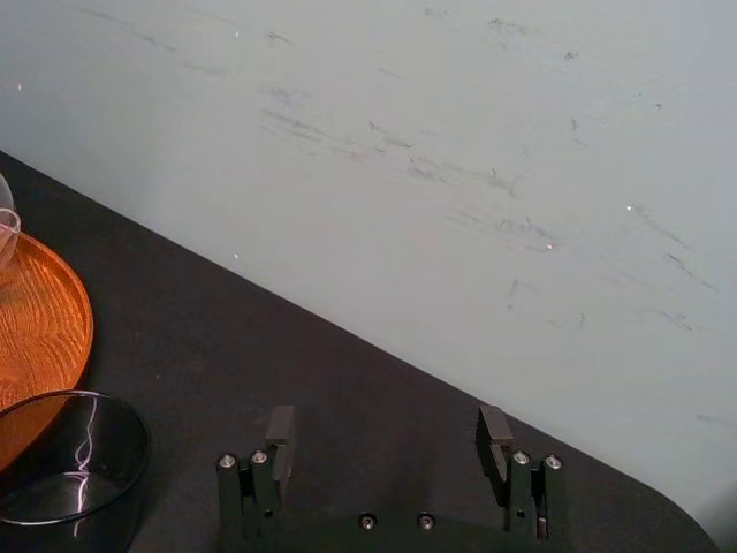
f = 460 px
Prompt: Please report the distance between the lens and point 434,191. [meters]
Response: 0.376 m, roughly.

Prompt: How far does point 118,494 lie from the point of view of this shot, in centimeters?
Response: Its depth is about 17.5 cm.

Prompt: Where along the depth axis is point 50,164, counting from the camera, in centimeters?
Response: That's 49.3 cm.

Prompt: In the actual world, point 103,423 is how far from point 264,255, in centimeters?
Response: Straight line: 24.8 cm.

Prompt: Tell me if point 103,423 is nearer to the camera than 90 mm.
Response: No

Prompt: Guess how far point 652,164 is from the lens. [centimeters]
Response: The depth is 32.4 cm.

